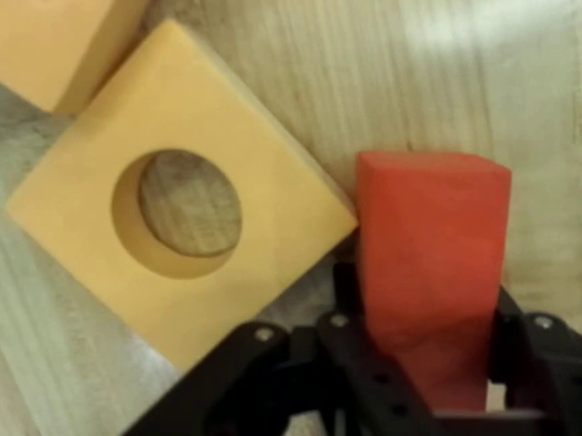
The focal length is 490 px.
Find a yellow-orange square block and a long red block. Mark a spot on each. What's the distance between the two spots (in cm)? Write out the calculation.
Yellow-orange square block: pixel (282, 222), depth ≈ 14.3 cm
Long red block: pixel (433, 236), depth ≈ 13.3 cm
Offset across the image ≈ 4.2 cm
Depth offset = 14.3 - 13.3 = 1.0 cm
Distance = √(offset across the image² + depth offset²) = √(4.2² + 1.0²) = 4.3 cm
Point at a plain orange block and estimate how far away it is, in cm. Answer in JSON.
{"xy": [19, 47], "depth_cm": 12.0}
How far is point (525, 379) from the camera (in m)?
0.117
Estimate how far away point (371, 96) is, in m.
0.158
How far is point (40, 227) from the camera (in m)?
0.145
